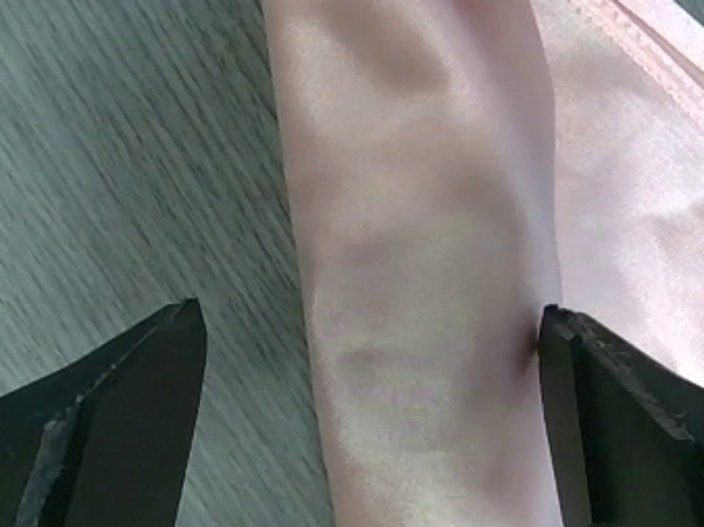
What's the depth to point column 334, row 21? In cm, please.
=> Roughly 15.0 cm from the viewpoint.
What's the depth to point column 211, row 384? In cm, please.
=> Roughly 18.5 cm from the viewpoint.
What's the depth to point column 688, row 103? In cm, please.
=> Roughly 18.3 cm from the viewpoint.
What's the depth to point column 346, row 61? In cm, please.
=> Roughly 15.2 cm from the viewpoint.
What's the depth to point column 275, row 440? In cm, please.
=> Roughly 19.1 cm from the viewpoint.
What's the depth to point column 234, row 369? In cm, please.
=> Roughly 18.5 cm from the viewpoint.
